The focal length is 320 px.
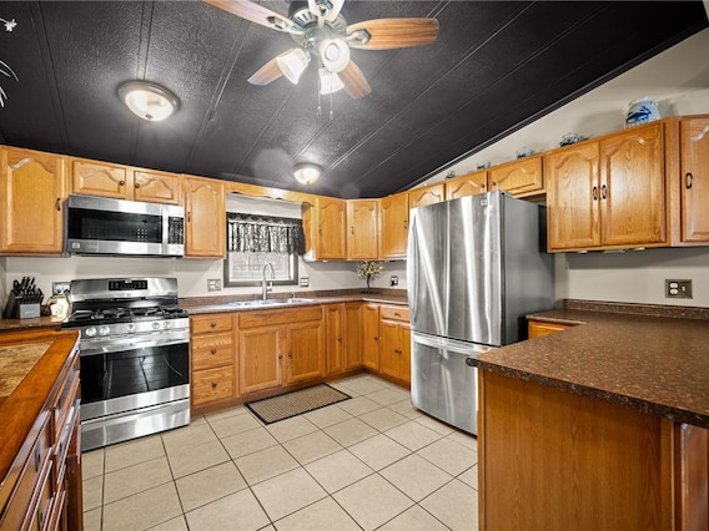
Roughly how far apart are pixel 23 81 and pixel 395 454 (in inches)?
132

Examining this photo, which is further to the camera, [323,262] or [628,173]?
[323,262]

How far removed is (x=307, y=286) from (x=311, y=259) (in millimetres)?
390

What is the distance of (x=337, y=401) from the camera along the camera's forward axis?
3096mm

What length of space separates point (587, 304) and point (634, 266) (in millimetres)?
426

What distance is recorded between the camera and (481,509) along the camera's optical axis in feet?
3.89

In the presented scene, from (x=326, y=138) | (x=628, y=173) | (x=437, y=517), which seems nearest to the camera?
(x=437, y=517)

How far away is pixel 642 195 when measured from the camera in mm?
2058

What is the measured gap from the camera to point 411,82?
2.44 meters

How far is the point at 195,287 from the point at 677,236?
391cm

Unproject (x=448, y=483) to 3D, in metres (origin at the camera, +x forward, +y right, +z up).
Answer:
(1.93, 0.57, -1.32)

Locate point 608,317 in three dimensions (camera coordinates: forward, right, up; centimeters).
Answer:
(222, 178, -36)

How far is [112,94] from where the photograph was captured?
2.19 metres

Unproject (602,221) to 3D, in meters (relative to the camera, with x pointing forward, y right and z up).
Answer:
(2.23, 1.74, 0.31)

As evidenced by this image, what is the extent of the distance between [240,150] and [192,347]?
5.92ft

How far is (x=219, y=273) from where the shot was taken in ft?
11.5

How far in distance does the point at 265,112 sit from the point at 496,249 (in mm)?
2060

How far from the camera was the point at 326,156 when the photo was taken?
3329mm

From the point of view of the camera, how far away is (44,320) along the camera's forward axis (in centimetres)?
235

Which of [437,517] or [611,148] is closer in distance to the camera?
[437,517]

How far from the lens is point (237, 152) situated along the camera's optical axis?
2.99 metres

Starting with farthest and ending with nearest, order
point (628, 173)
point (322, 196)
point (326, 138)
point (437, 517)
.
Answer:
point (322, 196) > point (326, 138) > point (628, 173) > point (437, 517)

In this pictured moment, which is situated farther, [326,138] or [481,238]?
[326,138]
